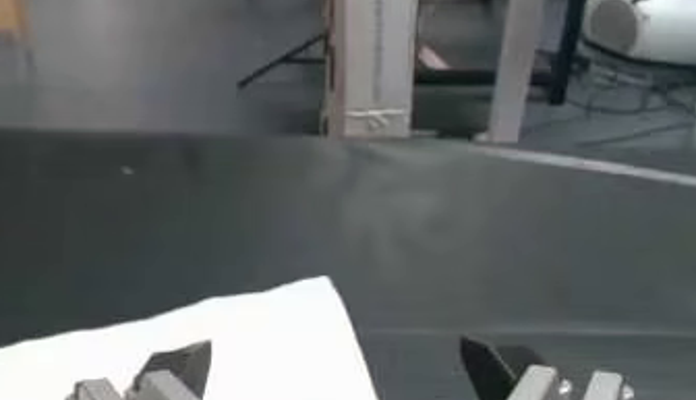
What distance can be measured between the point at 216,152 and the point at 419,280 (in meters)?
0.142

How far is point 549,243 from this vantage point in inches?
12.48

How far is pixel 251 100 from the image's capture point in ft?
7.309

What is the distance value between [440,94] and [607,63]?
0.712 metres

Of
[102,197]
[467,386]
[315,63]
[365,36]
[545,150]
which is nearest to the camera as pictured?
[467,386]

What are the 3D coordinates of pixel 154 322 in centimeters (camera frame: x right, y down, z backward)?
(-7.6, 4.8, -26.3)

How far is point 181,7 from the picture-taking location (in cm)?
297.2

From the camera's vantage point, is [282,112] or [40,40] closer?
[282,112]

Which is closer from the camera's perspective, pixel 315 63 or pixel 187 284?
pixel 187 284

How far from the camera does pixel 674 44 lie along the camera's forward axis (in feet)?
7.993

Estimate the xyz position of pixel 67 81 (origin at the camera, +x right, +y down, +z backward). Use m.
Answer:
(-0.985, -0.413, -2.319)

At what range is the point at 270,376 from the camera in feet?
0.801

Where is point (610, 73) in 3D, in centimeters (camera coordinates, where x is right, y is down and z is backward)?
(91.5, -44.4, -244.1)

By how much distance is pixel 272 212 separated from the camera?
327mm

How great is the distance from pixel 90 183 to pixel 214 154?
67 mm

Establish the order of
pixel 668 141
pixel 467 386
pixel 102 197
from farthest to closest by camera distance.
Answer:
pixel 668 141 > pixel 102 197 > pixel 467 386

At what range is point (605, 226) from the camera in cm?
32.9

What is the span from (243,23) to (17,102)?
39.47 inches

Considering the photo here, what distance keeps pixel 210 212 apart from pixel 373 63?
0.812 metres

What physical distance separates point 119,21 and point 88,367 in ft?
9.296

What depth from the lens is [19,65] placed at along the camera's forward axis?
2.422 m

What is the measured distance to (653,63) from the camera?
2.505 metres
